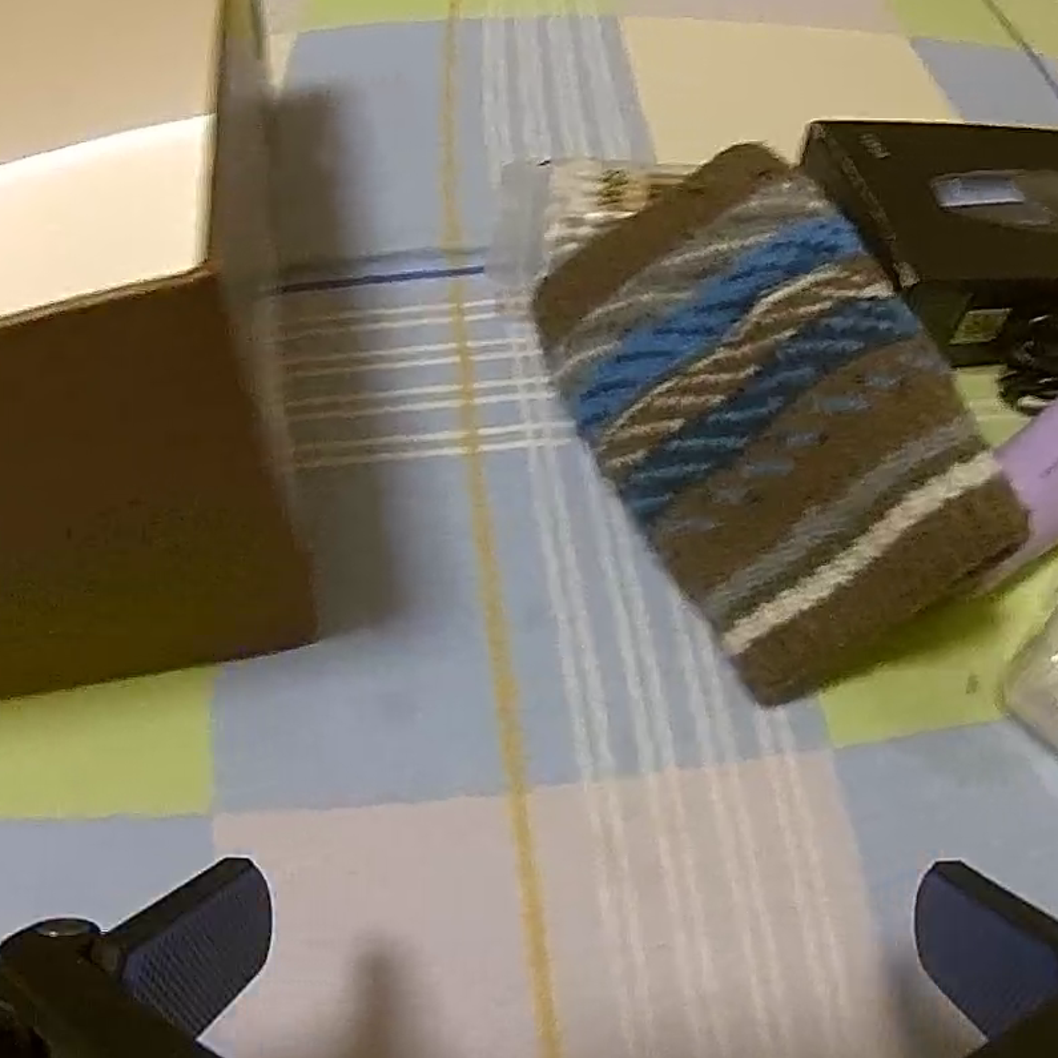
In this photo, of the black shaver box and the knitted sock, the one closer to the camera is the knitted sock.
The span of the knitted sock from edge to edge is 85 mm.
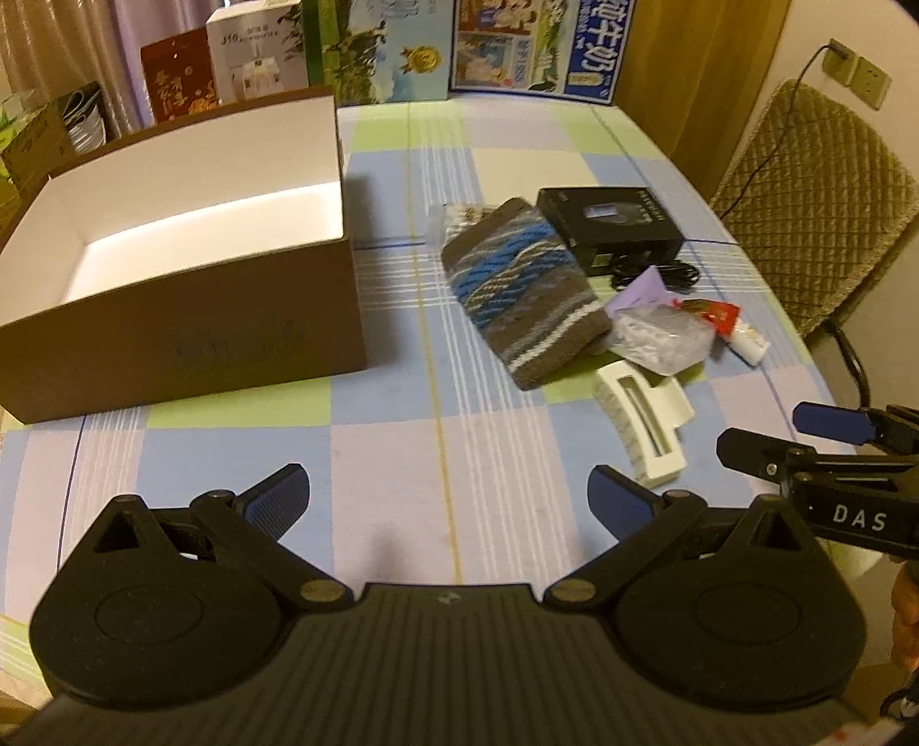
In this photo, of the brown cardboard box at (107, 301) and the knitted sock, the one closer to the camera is the brown cardboard box.
